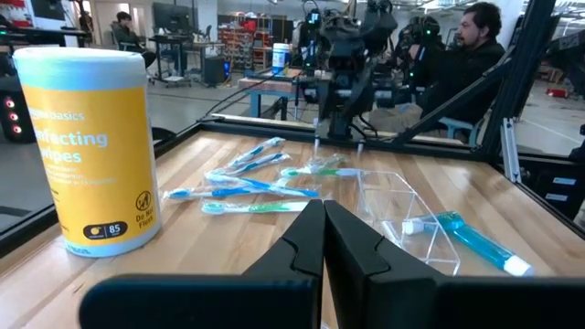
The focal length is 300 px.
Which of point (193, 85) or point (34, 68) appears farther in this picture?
point (193, 85)

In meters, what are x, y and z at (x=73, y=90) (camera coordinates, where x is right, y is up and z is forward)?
(-0.198, 0.069, 0.262)

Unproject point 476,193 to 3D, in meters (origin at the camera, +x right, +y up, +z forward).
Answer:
(0.346, -0.050, 0.558)

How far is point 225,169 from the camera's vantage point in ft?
1.760

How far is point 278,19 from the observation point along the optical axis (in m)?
4.054

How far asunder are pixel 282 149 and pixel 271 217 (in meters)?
0.290

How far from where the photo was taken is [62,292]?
0.878 ft

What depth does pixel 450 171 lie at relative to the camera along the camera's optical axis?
0.650 meters

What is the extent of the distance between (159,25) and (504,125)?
500.4 cm

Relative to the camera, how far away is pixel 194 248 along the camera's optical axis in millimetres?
339

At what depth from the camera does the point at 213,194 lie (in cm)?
44.0

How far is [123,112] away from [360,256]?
0.309m

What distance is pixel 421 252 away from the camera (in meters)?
0.365

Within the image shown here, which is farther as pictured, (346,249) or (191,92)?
(191,92)

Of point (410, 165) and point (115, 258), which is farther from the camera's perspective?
point (410, 165)

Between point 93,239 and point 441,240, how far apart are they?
0.416 meters

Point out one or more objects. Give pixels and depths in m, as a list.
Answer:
- table [320,247]: 0.071 m

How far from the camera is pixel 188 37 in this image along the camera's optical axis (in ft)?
14.603
